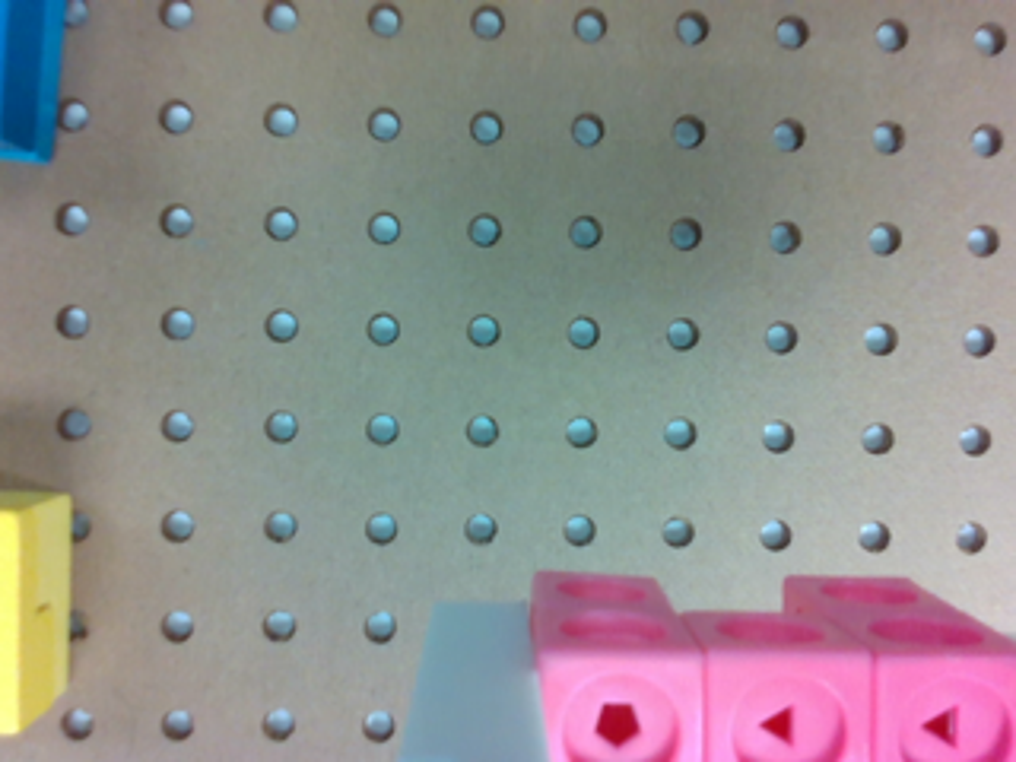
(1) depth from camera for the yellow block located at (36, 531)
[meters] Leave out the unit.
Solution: 0.23
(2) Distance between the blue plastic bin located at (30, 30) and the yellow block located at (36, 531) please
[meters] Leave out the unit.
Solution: 0.11
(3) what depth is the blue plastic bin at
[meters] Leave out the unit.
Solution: 0.22
